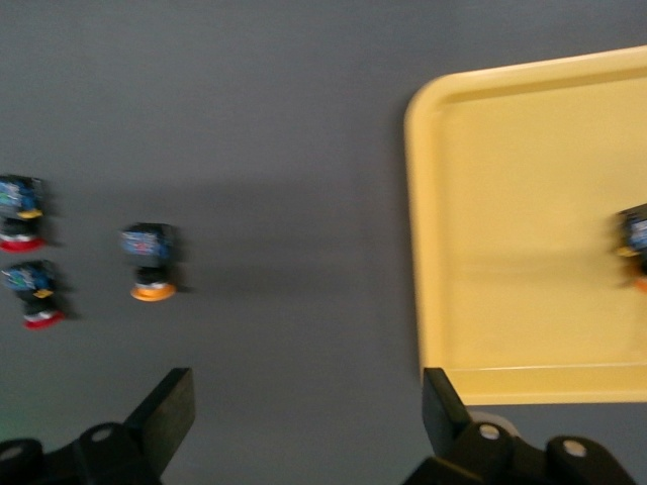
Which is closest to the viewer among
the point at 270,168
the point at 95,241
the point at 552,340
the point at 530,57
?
the point at 530,57

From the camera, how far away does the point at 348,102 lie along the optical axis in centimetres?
34.2

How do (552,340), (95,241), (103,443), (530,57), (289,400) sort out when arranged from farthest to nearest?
(289,400), (95,241), (552,340), (530,57), (103,443)

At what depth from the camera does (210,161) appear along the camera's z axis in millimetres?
380

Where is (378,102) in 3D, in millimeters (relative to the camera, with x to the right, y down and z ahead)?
(45, -123, 339)

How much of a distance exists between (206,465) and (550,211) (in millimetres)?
551

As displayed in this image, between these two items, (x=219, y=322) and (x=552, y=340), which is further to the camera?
(x=219, y=322)

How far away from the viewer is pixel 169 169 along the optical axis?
1.278ft

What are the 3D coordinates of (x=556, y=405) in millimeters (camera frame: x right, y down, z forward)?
(260, 183, 439)

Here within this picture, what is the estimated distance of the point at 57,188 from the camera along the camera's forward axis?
1.361ft

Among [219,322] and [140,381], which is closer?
[219,322]

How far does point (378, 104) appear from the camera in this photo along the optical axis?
0.339 metres

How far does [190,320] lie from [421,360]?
266mm

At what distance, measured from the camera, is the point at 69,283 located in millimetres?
463

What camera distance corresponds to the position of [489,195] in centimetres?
35.4

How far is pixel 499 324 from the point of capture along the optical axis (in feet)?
1.332

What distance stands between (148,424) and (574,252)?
15.09 inches

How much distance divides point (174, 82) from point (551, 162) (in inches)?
13.52

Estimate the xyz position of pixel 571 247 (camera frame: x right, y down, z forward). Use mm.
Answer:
(230, 3, 364)

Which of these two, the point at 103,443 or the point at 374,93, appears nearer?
the point at 103,443

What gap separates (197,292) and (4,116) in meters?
0.260

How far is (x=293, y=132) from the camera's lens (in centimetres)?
35.9

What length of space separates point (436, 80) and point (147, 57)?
255 millimetres
